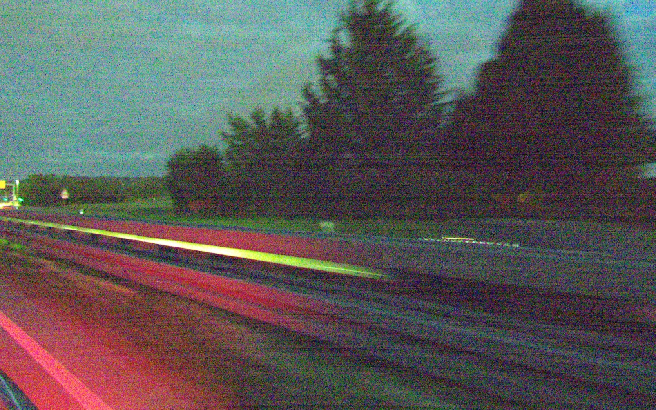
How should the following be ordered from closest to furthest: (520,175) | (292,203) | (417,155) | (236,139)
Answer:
(520,175), (417,155), (292,203), (236,139)

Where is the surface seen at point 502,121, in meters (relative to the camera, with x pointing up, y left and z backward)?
(4.06, -8.70, -19.64)

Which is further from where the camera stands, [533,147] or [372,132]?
[372,132]

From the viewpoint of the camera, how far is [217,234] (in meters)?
21.1

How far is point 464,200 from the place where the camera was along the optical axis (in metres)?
20.7

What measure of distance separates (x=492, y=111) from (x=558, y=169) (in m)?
3.87

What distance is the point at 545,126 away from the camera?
1742 cm

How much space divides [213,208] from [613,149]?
94.8 ft

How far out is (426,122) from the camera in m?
24.6

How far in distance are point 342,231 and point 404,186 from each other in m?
6.01

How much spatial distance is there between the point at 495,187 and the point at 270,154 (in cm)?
1771

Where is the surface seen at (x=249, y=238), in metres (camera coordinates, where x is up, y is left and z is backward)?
(-1.63, 3.93, -19.47)

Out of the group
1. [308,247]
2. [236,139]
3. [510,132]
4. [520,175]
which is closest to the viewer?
[308,247]

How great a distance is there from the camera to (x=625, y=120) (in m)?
16.1

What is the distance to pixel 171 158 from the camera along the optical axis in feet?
123

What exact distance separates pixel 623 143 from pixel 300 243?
14.4 meters

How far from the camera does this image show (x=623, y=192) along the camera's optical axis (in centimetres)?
1772

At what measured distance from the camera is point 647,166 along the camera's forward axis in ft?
55.8

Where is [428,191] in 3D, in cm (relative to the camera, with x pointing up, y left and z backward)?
(74, -569, -2227)

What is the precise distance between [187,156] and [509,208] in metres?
30.3

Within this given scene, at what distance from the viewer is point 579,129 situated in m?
16.8

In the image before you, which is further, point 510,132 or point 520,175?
point 520,175

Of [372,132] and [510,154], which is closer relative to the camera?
[510,154]
